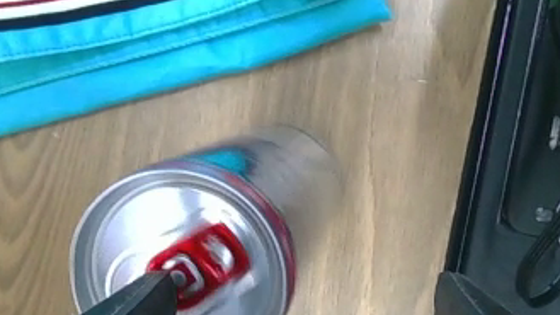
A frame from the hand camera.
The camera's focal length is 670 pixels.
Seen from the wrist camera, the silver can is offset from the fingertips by 18 millimetres left.
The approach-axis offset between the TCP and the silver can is 15 millimetres.
